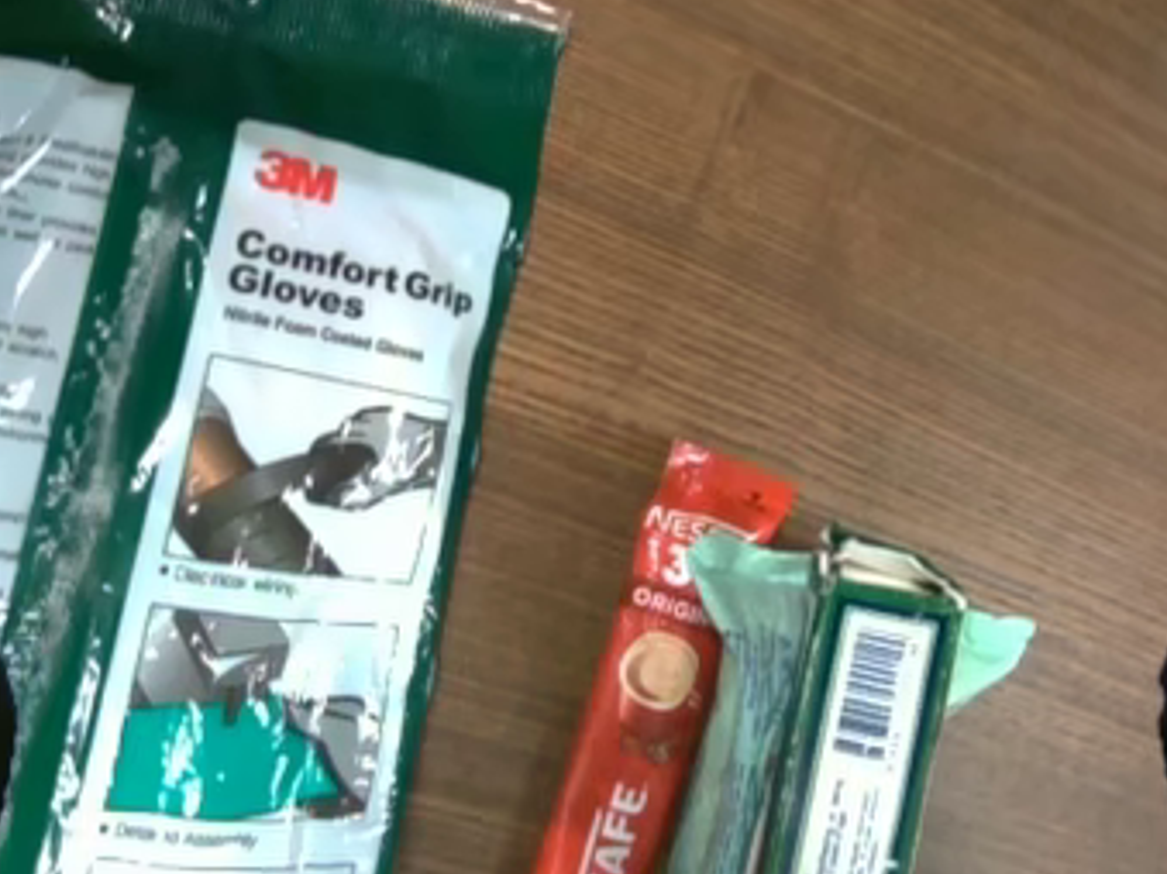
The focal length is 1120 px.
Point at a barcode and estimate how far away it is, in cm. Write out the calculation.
Pixel: (879, 648)
Edges: (859, 754), (879, 635)
Span in the image = sqrt((879 - 859)**2 + (754 - 635)**2) = 121 px
Physical span ~ 2.2 cm
Depth = focal length * physical span / span in the image = 1120 * 2.2 / 121 = 20.4 cm
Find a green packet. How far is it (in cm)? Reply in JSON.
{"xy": [153, 215], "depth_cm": 21.2}
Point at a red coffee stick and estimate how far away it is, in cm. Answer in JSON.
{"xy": [717, 493], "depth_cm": 25.5}
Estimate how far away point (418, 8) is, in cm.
24.5
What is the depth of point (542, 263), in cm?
25.4
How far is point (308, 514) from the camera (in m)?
0.22
